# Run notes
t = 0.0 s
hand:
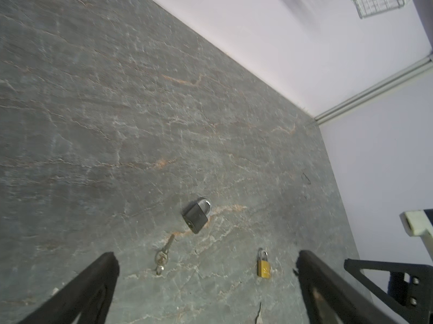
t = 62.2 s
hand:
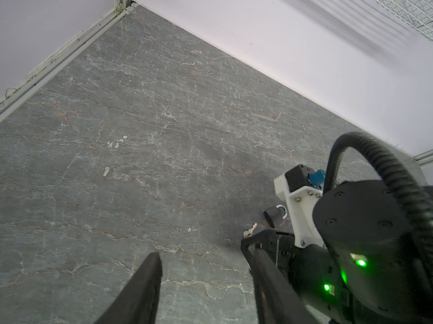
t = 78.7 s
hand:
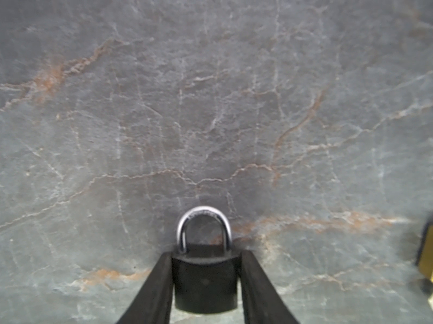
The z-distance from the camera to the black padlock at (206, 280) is 8.2 cm.
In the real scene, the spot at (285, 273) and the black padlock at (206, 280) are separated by 4.6 cm, point to point.
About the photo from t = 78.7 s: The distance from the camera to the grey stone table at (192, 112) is 8.5 cm.
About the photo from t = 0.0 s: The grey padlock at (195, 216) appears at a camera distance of 27.3 cm.
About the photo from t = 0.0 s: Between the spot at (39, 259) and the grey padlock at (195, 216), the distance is 17.6 cm.
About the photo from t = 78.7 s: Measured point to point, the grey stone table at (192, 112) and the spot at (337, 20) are 7.1 cm apart.
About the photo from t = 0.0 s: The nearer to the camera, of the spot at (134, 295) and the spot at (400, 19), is the spot at (134, 295).
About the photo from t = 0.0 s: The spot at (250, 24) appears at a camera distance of 49.4 cm.
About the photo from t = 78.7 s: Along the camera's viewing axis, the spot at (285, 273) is 10.1 cm out.
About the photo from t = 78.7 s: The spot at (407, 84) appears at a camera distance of 8.6 cm.
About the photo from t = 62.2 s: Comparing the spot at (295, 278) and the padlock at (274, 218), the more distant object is the padlock at (274, 218).
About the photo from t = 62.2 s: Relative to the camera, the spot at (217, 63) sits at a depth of 53.0 cm.
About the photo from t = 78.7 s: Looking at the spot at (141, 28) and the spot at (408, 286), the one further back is the spot at (408, 286).
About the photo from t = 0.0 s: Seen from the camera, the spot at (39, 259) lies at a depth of 16.3 cm.
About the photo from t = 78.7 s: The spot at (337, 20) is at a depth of 8.0 cm.
